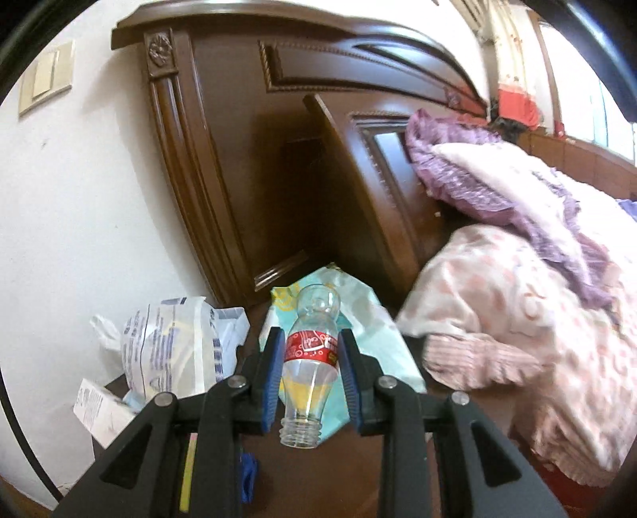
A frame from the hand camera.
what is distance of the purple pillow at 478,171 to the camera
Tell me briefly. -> 32.4 centimetres.
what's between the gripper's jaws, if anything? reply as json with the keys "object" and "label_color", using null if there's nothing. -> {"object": "clear plastic bottle", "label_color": "red"}
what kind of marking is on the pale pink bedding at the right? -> darker pink spots
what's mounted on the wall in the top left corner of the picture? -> it's a light switch in a beige plate.
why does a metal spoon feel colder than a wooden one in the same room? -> metal conducts heat away from your hand faster than wood does.
